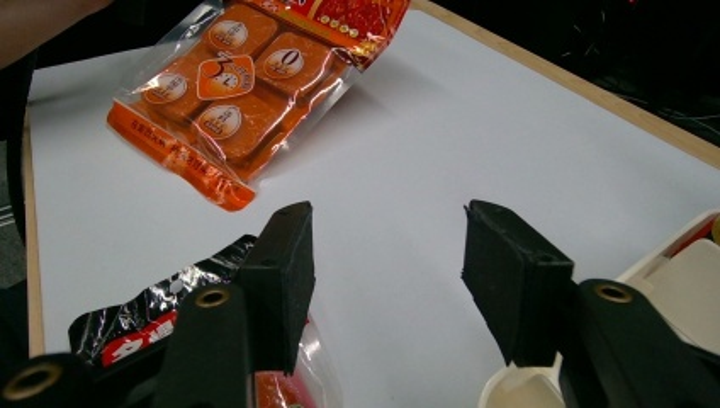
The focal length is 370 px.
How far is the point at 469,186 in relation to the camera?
0.303 m

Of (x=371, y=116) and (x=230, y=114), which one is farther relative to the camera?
(x=371, y=116)

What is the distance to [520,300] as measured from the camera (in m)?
0.073

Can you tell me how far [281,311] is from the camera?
0.233 ft

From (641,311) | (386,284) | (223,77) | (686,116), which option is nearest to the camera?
(641,311)

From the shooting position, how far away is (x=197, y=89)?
0.335m

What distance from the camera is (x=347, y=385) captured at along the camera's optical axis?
0.198m

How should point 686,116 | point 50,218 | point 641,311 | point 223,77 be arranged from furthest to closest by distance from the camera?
point 686,116 > point 223,77 > point 50,218 > point 641,311

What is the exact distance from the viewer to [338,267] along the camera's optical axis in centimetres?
24.8

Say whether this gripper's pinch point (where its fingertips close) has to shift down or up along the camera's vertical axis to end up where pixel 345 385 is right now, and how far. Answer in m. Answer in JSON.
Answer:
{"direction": "down", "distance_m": 0.091}

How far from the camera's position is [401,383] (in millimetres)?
199

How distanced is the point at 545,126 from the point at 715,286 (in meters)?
0.206

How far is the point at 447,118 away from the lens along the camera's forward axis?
36.7 cm

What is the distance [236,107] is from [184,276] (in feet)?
0.535

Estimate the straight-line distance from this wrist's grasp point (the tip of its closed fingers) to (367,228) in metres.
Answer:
0.159

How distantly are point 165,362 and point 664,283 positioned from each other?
0.254m

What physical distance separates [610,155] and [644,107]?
159.0cm

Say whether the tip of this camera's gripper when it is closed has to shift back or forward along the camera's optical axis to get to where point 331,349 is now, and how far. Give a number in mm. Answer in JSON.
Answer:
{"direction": "forward", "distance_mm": 99}

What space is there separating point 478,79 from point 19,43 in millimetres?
434

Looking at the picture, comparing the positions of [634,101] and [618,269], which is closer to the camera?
[618,269]

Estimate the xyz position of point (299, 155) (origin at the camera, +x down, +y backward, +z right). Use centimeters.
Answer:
(-4.2, -32.4, -5.2)

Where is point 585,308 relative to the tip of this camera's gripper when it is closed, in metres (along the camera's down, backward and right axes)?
(0.011, 0.049, 0.030)

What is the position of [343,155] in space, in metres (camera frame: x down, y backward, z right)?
(-0.042, -0.325, -0.014)

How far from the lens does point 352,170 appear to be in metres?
0.312

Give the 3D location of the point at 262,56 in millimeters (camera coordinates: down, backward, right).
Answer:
(-135, -339, -89)

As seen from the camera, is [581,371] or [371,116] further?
[371,116]

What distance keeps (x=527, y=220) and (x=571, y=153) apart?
103mm
